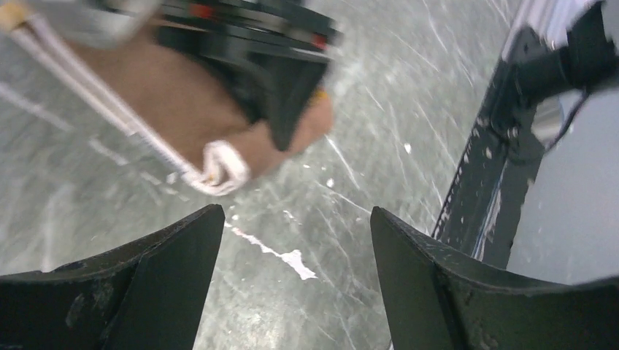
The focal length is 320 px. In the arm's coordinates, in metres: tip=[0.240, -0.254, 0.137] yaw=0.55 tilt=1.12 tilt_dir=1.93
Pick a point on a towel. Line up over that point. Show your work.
Towel: pixel (190, 109)
Going straight down, the gripper lands at: (245, 225)
Offset right in the picture ≈ -0.051 m
Offset up in the picture ≈ 0.089 m
Picture right, in the arm's axes = (cos(yaw), sin(yaw)) = (cos(0.55), sin(0.55)) = (0.853, 0.523)
Picture up, in the arm's axes = (-sin(yaw), cos(yaw)) = (-0.523, 0.853)
Move = offset right · picture right + offset up · picture up = -0.051 · (0.853, 0.523) + 0.089 · (-0.523, 0.853) = (-0.090, 0.049) m
New position = tip + move = (0.240, -0.254) + (-0.090, 0.049) = (0.150, -0.205) m
Distance to move = √((-0.090)² + 0.049²) = 0.102 m
Already lined up (within 0.02 m)? 0.102 ≥ 0.02, so no
